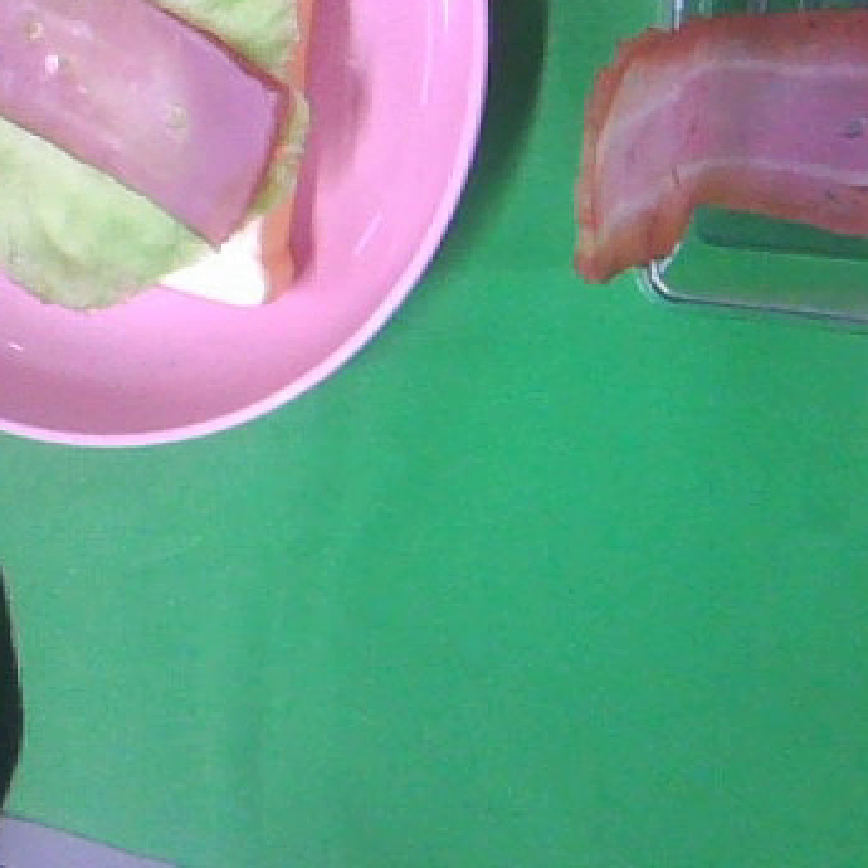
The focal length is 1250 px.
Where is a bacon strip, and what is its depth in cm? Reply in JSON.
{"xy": [786, 116], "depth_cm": 28.4}
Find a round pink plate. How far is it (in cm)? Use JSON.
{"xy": [164, 368], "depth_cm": 32.3}
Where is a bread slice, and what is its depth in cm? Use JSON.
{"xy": [250, 267], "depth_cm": 29.8}
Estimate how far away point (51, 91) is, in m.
0.295
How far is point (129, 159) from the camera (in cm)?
29.4
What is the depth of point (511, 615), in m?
0.328
